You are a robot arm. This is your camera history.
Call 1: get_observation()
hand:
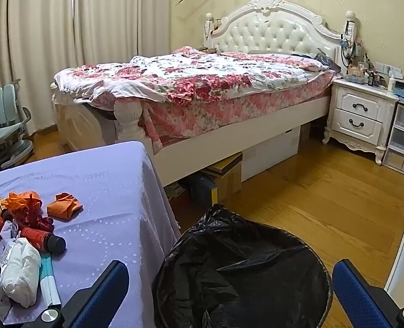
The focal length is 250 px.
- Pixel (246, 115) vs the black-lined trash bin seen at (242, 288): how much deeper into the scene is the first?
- 76 cm
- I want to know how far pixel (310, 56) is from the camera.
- 196 cm
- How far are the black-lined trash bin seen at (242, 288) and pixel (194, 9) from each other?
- 360 cm
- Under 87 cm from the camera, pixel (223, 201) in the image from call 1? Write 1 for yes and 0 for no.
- 0
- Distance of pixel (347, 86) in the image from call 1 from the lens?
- 156 cm
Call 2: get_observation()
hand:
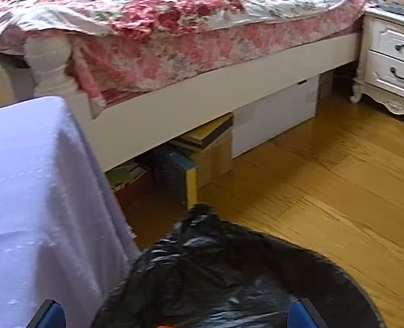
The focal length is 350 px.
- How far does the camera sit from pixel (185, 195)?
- 107 cm
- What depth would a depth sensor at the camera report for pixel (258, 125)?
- 135 cm
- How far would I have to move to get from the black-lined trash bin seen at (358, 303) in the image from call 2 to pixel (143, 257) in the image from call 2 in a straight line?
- 22 cm
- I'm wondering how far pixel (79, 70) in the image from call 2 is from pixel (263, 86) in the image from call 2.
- 73 cm
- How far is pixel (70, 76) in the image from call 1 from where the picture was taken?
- 167 cm
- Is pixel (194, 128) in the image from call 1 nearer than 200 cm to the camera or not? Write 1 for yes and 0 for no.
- 1
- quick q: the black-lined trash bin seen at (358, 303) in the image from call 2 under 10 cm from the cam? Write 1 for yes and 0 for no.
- 0
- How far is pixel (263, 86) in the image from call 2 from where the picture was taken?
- 122 cm
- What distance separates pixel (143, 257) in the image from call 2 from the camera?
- 34 cm
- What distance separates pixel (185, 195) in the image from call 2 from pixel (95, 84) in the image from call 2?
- 49 cm
